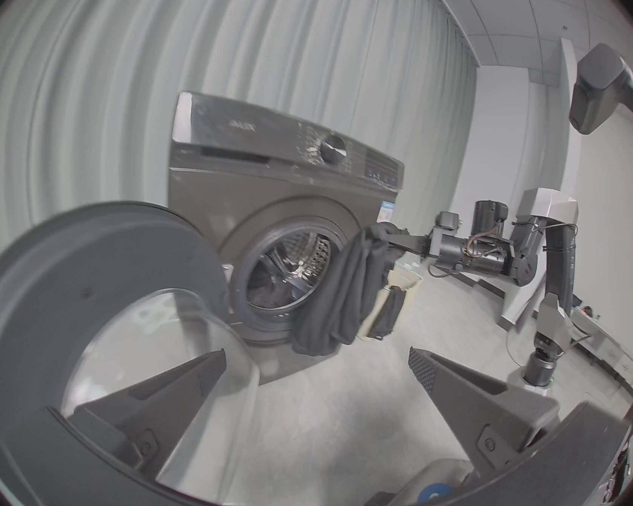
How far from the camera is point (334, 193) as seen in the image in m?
0.435

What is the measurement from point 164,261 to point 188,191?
169mm

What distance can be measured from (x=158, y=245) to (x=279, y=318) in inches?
18.55

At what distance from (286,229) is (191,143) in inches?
9.64

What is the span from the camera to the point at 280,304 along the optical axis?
667mm

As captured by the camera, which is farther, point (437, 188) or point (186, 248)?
point (437, 188)

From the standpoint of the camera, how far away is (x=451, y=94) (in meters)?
1.343

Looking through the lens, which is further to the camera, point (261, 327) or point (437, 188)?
point (437, 188)

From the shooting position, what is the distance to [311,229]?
451mm

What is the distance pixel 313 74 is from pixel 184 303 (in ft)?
3.486

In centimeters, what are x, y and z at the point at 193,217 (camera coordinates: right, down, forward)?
(-21.0, -6.2, 29.8)

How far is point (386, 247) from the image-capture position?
0.349 meters

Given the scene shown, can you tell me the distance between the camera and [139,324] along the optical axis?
5.24 inches

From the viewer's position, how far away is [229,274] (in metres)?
0.386

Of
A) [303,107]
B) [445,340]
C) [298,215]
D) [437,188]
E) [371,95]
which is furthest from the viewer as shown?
[437,188]

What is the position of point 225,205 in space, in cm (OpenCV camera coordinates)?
(-16.1, -8.4, 32.1)

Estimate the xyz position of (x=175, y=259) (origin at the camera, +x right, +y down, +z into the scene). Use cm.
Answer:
(-15.0, 0.7, 17.9)

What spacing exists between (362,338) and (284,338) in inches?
21.57

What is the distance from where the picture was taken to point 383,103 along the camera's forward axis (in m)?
1.000

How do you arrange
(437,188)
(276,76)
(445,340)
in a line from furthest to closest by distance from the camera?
(437,188) > (445,340) > (276,76)

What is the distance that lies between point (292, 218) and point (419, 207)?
1.715 meters

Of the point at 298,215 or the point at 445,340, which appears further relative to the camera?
the point at 445,340

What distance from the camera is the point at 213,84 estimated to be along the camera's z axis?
21.71 inches
